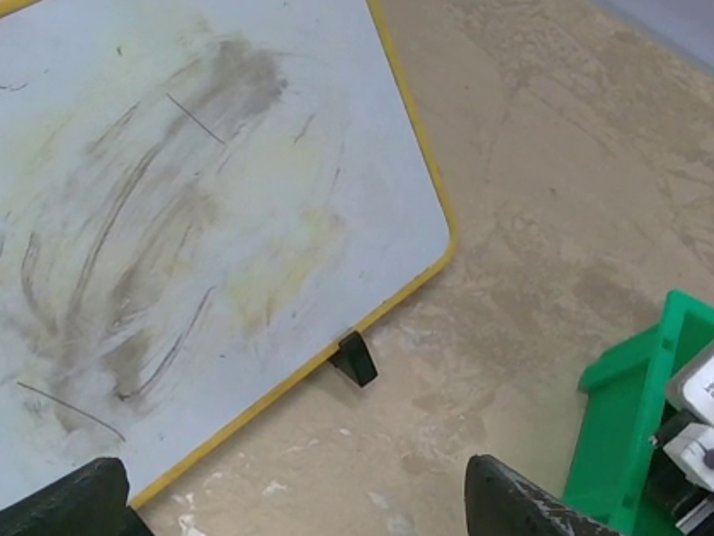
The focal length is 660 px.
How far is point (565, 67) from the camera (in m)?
0.500
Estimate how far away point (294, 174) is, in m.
0.332
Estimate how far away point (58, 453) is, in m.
0.295
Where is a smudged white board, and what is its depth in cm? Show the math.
Pixel: (73, 230)
Edge pixels: (14, 12), (201, 446)
Size in the image = √((201 - 14)² + (446 - 12)²) = 473 px
Physical size ≈ 20.3 cm
Distance = focal length · physical size / size in the image = 660 · 20.3 / 473 = 28.3 cm
